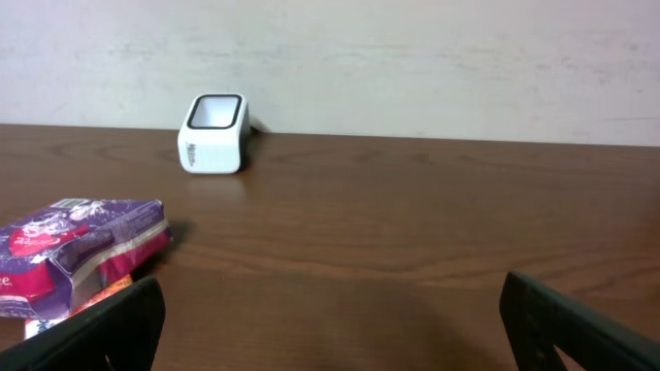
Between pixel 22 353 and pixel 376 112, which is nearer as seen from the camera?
pixel 22 353

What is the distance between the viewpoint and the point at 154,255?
0.34 m

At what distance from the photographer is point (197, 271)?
1.055 feet

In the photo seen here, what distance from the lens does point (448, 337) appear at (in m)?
0.26

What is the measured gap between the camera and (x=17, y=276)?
231 millimetres

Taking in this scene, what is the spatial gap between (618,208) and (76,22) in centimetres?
83.7

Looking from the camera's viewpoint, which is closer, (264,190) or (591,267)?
(591,267)

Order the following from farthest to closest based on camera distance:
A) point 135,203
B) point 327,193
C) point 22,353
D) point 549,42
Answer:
1. point 549,42
2. point 327,193
3. point 135,203
4. point 22,353

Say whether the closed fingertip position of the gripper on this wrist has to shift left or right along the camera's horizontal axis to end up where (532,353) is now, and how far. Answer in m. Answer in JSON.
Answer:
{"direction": "right", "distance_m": 0.052}

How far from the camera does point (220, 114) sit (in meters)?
0.50

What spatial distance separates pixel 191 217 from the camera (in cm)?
39.6

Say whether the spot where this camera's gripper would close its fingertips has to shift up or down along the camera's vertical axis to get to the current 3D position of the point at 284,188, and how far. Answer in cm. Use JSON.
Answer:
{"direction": "up", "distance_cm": 3.0}

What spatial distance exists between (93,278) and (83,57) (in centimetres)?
49.4

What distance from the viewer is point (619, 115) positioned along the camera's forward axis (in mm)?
532

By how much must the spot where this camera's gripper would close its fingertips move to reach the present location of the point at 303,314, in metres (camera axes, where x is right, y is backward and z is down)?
(-0.019, -0.183, 0.074)

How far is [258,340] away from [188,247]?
142 millimetres

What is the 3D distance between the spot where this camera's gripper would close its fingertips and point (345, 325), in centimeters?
19.2

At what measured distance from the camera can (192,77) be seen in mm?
575

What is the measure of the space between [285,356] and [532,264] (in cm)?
24.9

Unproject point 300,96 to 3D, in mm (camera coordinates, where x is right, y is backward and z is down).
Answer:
(-45, -572, -150)

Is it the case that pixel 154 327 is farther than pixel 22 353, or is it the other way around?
pixel 154 327

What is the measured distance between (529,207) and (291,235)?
11.44 inches

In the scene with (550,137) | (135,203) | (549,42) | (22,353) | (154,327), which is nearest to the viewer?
(22,353)

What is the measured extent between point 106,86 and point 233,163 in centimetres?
33.2

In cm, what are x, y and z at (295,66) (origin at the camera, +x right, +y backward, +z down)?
(-5.2, -54.8, -19.3)

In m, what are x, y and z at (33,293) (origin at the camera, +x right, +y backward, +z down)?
(-0.208, -0.235, 0.077)

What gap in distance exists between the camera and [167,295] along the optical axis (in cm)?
29.7
